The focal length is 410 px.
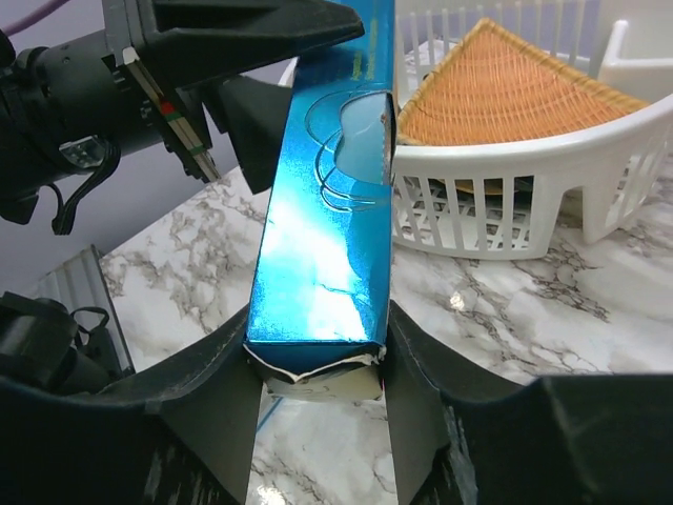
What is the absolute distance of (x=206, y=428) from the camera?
3.20 inches

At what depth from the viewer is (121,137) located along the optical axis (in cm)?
20.0

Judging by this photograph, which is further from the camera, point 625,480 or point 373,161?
point 373,161

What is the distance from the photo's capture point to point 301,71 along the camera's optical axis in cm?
16.8

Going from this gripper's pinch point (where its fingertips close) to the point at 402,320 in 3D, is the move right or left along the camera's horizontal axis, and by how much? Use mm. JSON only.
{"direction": "right", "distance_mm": 24}

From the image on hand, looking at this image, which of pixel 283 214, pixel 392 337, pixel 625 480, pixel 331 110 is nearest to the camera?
pixel 625 480

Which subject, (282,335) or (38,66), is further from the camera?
(38,66)

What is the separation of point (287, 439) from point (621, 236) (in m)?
0.367

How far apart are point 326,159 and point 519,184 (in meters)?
0.296

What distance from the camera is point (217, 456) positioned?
0.289ft

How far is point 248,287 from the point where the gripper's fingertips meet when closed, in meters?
0.364

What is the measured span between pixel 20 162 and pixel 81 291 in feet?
1.505

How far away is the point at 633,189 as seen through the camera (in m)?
0.350

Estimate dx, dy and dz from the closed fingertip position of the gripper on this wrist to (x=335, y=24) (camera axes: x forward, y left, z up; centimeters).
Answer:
(1.2, -0.5, 11.0)

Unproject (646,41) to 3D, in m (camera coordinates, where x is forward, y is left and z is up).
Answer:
(0.414, -0.311, 0.216)

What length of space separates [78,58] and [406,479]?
0.698ft

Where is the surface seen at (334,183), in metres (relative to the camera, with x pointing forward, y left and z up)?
(0.136, 0.001, 0.023)

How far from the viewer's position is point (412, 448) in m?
0.084

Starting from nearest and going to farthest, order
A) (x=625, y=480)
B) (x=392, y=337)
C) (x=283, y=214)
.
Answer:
(x=625, y=480) < (x=392, y=337) < (x=283, y=214)

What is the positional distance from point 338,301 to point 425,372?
0.127ft

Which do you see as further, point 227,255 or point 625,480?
point 227,255

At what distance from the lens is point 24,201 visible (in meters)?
0.225

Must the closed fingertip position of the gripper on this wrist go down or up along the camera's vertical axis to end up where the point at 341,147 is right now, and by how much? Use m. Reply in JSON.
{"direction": "up", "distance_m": 0.057}

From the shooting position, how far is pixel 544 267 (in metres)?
0.396

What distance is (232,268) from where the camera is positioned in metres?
0.527

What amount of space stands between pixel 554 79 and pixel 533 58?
0.038m

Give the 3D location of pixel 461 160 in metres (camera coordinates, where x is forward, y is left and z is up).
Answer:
(0.293, -0.086, 0.067)
